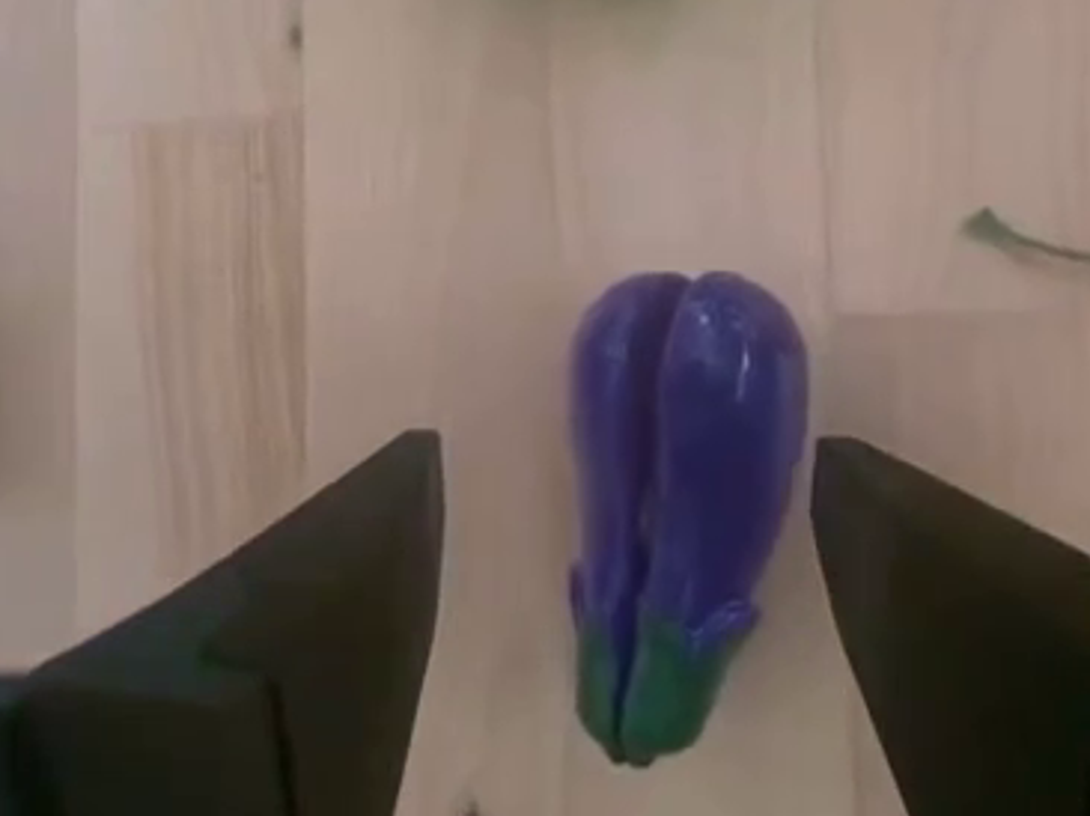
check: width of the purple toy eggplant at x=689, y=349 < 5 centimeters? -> yes
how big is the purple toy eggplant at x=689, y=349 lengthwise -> 6.8 centimeters
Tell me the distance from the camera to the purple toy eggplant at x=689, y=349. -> 13.4 centimeters
